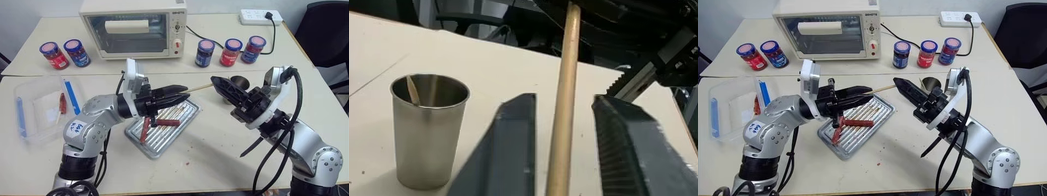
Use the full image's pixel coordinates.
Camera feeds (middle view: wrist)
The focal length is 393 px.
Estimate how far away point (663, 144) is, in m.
0.071
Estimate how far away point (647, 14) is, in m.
0.165
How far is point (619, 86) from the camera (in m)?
0.209
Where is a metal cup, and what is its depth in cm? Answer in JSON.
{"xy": [427, 130], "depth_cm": 31.2}
